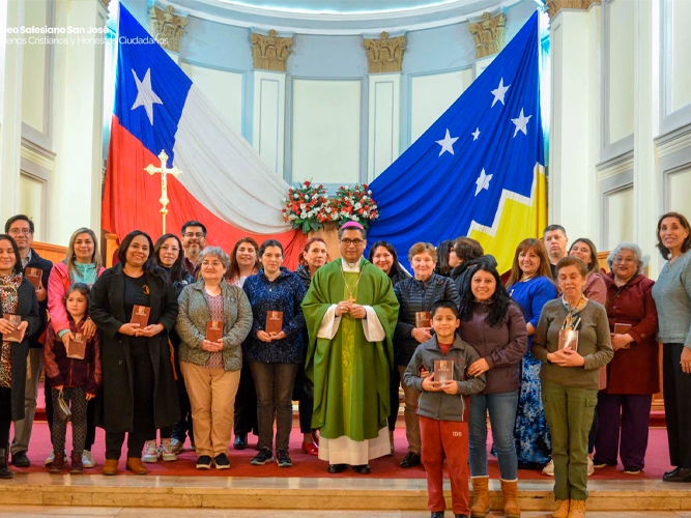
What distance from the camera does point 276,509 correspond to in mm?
4310

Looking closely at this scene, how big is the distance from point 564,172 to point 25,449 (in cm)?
681

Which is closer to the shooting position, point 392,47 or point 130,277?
point 130,277

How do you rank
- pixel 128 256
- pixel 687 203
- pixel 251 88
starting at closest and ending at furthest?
pixel 128 256 < pixel 687 203 < pixel 251 88

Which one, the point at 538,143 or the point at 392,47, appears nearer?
the point at 538,143

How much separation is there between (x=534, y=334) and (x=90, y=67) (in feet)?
21.7

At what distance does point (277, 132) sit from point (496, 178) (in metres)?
4.31

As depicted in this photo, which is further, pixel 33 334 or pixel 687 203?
pixel 687 203

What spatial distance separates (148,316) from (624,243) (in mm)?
3155

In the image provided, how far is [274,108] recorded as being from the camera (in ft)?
40.4

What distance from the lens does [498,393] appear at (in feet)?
13.4

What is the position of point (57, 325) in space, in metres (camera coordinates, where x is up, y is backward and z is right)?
(-0.42, -4.65, -1.81)

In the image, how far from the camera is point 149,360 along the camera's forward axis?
15.3 ft

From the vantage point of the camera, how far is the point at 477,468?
4.11 m

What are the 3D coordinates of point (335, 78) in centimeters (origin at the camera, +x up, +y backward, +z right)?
(307, -1257, -18)

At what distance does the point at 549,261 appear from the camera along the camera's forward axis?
5.07 m

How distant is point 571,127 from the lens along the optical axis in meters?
9.17

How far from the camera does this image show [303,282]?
5.41 metres

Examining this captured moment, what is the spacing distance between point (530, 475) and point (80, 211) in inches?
242

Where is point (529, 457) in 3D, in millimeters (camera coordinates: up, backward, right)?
(-1301, -4865, 1209)

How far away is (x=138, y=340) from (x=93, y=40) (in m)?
5.45

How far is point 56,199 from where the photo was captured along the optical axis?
8693 mm

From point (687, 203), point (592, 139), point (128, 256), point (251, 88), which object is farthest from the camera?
point (251, 88)
